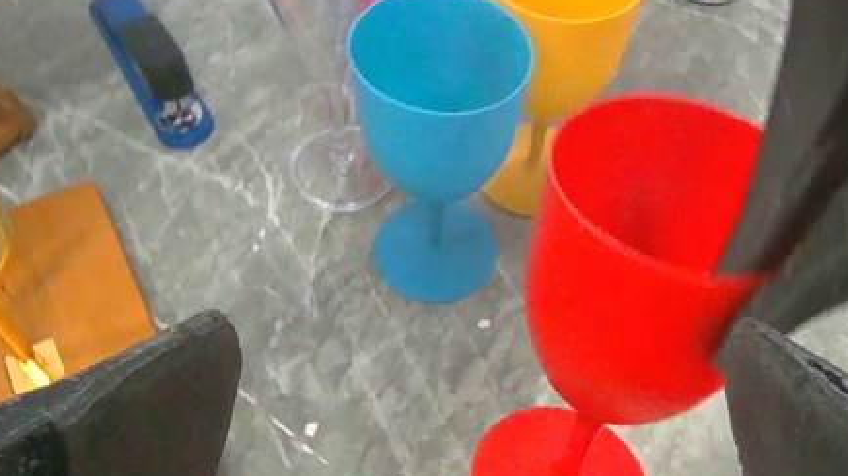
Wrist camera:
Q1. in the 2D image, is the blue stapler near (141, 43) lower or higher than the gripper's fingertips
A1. Higher

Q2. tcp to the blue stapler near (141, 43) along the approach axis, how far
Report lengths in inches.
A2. 13 inches

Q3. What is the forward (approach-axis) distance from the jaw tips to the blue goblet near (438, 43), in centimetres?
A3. 25 centimetres

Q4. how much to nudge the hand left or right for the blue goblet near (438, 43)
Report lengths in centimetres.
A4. 3 centimetres to the left

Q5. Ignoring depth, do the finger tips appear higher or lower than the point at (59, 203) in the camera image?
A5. Lower

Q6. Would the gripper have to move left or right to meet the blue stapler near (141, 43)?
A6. Left

